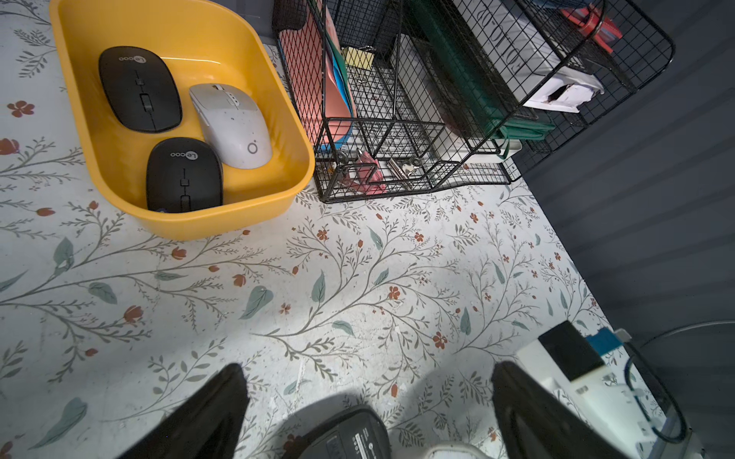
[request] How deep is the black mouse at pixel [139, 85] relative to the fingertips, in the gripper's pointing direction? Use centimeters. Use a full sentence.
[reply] The forward offset of the black mouse at pixel [139, 85] from the gripper's fingertips along the tool axis is 21.5 cm.
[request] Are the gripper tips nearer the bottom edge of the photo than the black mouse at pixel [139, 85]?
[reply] Yes.
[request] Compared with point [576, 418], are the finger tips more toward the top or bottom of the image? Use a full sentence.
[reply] The finger tips are closer to the top edge than point [576, 418].
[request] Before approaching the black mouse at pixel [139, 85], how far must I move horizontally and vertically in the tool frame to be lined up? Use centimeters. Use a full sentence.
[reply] The gripper should go 21.8 cm to the left and 9.2 cm up.
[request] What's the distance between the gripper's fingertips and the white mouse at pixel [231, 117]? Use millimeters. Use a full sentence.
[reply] The distance from the fingertips to the white mouse at pixel [231, 117] is 266 mm.
